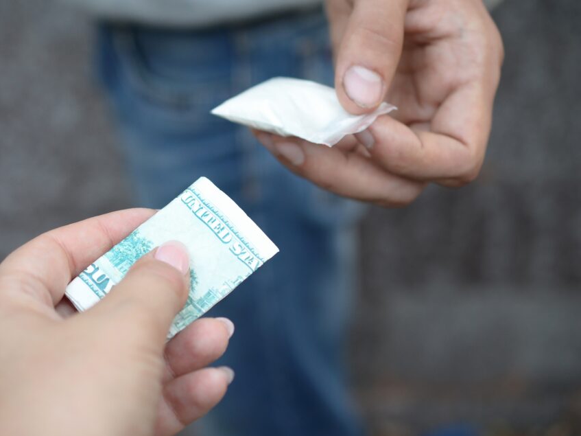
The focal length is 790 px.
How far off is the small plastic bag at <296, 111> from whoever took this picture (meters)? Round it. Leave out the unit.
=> 0.29
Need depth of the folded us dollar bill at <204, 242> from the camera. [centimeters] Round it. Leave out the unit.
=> 27
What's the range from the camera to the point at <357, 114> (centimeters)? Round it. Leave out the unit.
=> 29
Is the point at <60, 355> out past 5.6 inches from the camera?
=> Yep
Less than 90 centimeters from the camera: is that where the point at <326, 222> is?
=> Yep
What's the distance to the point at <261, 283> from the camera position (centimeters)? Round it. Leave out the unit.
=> 38
